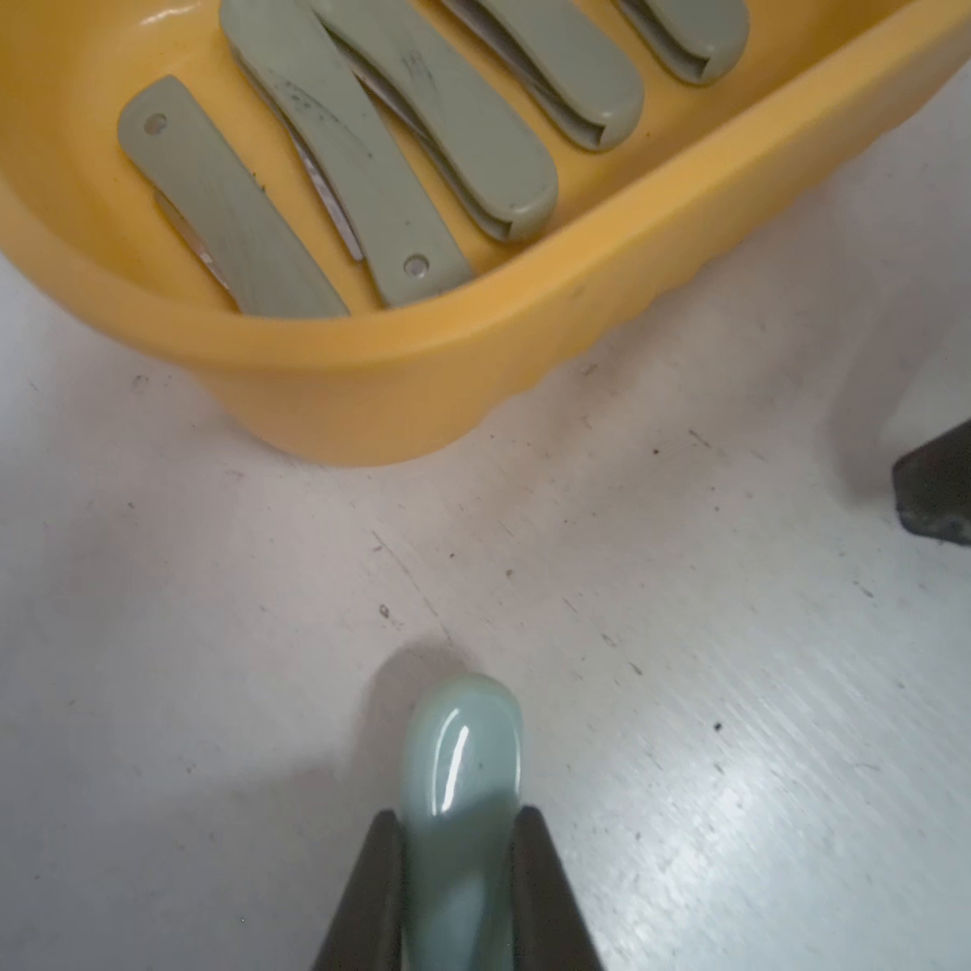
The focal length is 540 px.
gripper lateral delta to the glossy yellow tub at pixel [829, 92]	5 centimetres to the right.
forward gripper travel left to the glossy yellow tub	3 centimetres.
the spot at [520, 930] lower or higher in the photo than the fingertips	Lower.
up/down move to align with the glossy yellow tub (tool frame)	10 centimetres up.
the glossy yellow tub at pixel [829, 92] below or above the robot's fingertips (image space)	Above.
